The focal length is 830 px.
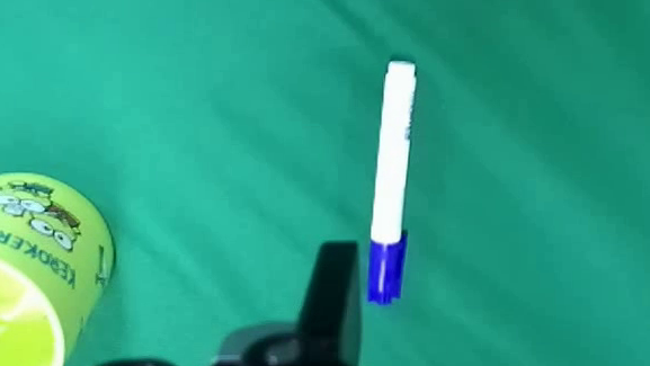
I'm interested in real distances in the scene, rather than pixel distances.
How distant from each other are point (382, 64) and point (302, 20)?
45mm

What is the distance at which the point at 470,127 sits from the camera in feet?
1.404

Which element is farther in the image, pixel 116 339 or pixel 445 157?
pixel 116 339

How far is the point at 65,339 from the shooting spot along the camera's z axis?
36.6 cm

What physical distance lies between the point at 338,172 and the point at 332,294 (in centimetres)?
30.2

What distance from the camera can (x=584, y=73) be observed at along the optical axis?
41.9 cm

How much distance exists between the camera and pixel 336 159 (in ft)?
1.419

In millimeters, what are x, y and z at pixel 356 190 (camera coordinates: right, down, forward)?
(17, 4, 439)

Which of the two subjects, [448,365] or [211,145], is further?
[448,365]

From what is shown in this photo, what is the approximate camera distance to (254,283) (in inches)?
17.96

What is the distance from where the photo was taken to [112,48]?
41.3 centimetres

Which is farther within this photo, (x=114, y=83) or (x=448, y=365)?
(x=448, y=365)

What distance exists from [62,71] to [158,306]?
0.436ft

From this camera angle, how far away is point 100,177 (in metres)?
0.435

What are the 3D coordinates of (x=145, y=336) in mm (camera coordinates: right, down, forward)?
(-96, 83, 466)

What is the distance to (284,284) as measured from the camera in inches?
17.98

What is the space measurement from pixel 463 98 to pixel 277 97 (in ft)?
0.312

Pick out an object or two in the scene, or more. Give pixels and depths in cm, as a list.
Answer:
- marker (393, 161): 42.4 cm
- mug (72, 250): 39.4 cm
